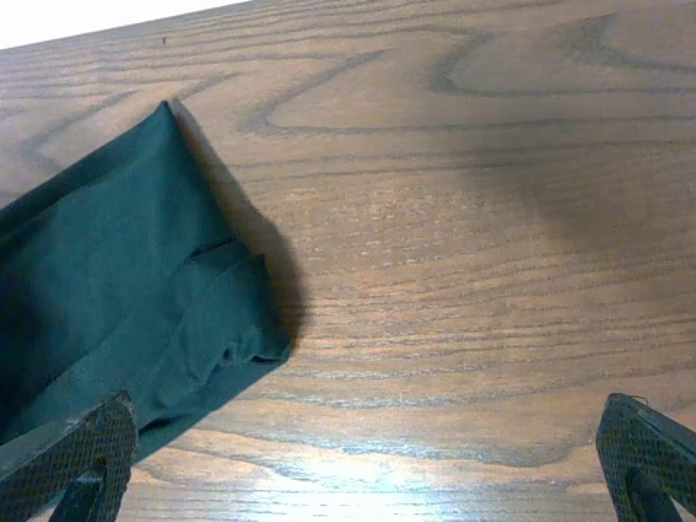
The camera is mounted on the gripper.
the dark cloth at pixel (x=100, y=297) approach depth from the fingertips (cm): 20.7
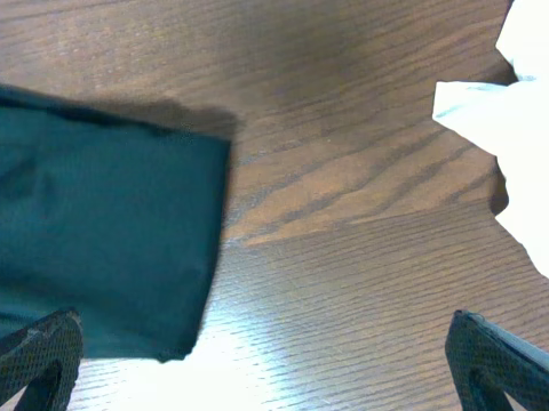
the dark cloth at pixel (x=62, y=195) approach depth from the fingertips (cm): 16.3
